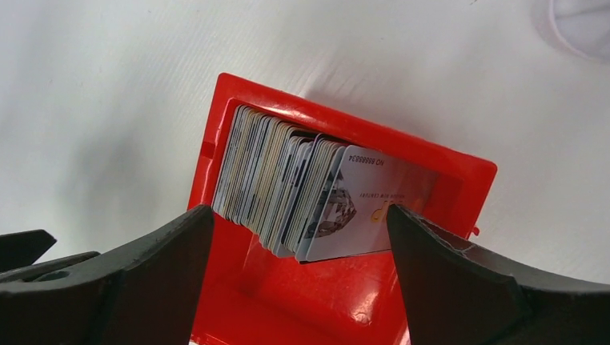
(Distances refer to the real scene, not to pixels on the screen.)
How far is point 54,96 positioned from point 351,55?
0.244 m

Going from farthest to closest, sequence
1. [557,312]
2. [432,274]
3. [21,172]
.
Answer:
[21,172], [432,274], [557,312]

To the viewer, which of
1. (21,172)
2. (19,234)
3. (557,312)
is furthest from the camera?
(21,172)

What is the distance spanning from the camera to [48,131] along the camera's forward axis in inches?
11.31

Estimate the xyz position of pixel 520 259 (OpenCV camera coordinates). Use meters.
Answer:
(0.124, 0.050, 0.199)

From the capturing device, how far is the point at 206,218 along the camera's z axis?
5.39 inches

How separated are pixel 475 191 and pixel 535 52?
102mm

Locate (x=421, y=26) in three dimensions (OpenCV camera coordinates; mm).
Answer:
(66, -83, 194)

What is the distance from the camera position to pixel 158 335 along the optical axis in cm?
9.3

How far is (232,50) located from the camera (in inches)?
9.02

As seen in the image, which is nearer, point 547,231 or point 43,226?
point 547,231

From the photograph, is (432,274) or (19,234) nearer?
(432,274)

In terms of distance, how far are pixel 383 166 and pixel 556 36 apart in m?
0.115

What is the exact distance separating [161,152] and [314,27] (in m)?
0.143

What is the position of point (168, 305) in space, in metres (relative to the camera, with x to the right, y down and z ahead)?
(-0.040, 0.039, 0.100)

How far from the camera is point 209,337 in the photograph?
0.227 meters

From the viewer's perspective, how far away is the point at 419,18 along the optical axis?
19.4cm

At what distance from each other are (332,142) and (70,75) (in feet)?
0.800

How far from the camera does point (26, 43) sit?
27.9 centimetres

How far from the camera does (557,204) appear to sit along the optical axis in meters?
0.189

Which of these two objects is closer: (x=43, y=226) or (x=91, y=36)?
(x=91, y=36)

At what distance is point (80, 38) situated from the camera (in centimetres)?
26.3

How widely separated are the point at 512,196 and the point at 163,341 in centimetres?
18.8
